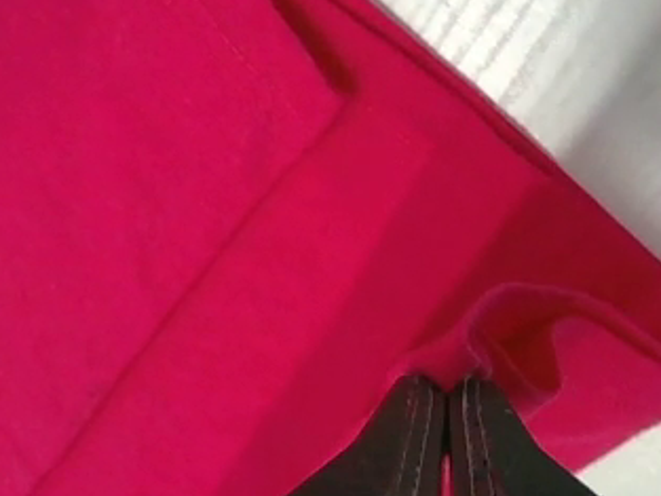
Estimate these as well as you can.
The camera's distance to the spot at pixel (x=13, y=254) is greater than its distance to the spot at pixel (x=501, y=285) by 5.9 centimeters.
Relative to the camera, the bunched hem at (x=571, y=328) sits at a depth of 18.3 centimeters.
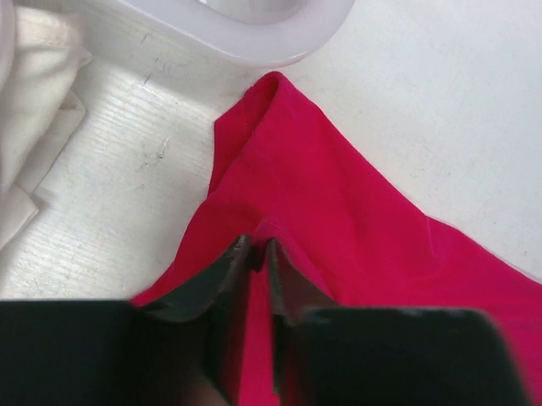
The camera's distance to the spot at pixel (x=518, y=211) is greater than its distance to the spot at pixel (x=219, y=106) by 9.1 centimeters.
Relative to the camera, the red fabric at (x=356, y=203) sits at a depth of 23.3 centimeters.
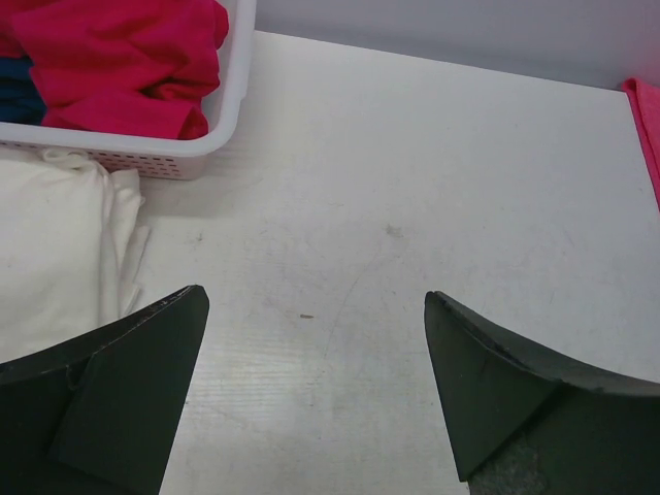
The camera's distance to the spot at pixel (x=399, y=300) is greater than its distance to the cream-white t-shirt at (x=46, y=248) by 11.4 centimeters.
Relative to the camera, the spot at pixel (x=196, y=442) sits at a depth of 31.9 centimeters.
